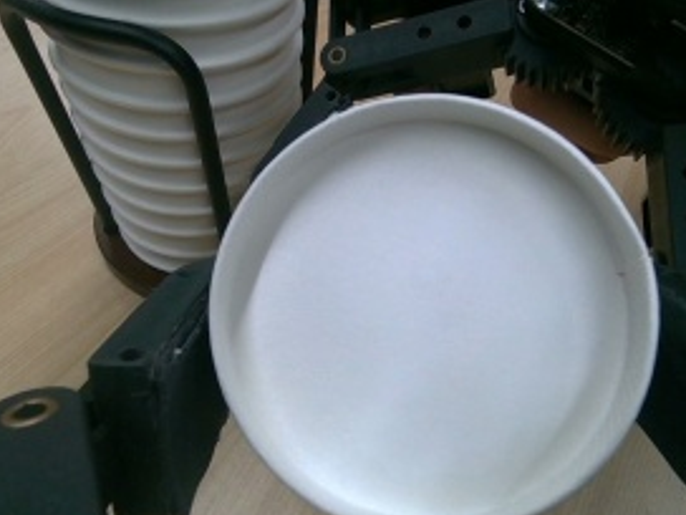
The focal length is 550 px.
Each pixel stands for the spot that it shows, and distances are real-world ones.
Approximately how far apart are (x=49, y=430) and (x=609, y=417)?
69 mm

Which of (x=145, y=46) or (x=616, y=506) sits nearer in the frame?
(x=145, y=46)

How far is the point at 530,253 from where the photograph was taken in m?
0.076

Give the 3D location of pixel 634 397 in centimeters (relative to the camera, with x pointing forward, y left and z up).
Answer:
(6.9, -3.8, -1.8)

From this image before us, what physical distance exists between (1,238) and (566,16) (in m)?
0.261

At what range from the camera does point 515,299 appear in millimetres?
75

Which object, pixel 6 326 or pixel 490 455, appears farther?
pixel 6 326

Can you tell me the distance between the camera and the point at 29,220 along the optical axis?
0.272 m

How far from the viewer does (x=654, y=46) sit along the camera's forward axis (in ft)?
0.372

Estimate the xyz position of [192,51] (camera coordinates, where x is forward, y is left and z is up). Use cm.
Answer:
(16.4, 4.4, 6.1)

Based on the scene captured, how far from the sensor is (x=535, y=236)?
7.6 cm

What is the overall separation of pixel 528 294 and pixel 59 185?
278mm

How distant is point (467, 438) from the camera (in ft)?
0.245

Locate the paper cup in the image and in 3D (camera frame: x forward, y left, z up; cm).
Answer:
(435,309), at (7.7, -1.3, -0.7)

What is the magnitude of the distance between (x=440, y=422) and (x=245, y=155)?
0.487 ft

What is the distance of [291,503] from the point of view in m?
0.197

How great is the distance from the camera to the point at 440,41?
133 mm

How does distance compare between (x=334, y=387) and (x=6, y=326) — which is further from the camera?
(x=6, y=326)
